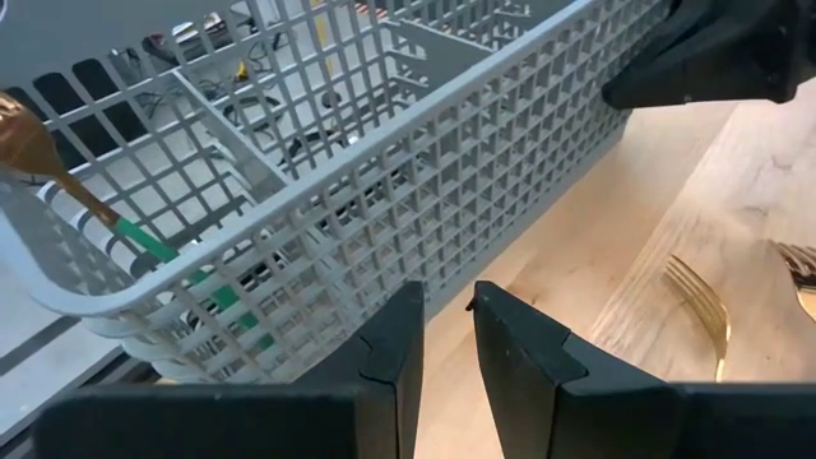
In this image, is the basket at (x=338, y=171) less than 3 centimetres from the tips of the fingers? no
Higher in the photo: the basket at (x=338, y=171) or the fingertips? the basket at (x=338, y=171)
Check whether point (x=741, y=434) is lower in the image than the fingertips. yes
